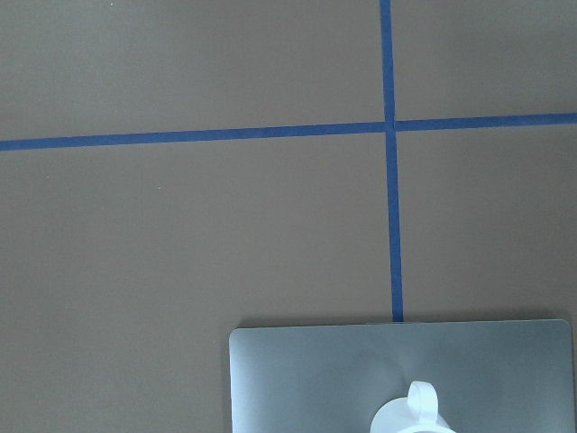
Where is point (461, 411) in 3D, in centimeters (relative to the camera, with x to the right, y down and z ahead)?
(15.4, 17.2, 37.3)

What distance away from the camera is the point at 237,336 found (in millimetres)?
388

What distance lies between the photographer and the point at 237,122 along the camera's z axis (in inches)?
15.81

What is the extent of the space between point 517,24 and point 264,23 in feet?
0.78

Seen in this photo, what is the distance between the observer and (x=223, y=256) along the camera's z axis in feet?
1.31

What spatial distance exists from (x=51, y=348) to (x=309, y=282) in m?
0.26

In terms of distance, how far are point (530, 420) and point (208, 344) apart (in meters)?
0.30

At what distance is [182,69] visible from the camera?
1.332ft

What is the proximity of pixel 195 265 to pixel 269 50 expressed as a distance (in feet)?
0.71

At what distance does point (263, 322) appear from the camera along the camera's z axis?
15.59 inches

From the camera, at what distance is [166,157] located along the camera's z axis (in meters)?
0.41

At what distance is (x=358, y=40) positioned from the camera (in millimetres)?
396

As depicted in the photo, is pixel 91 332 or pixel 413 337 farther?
pixel 91 332

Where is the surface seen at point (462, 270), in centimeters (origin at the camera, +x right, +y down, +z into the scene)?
(15.9, 4.7, 38.6)

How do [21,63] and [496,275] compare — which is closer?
[496,275]

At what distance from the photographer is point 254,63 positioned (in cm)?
40.2

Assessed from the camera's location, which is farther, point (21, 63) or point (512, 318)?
point (21, 63)

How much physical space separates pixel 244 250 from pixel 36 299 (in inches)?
8.30

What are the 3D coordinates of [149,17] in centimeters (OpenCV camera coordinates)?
(-13.6, -19.7, 40.9)

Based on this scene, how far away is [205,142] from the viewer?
1.322ft

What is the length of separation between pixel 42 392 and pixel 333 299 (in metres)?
0.30
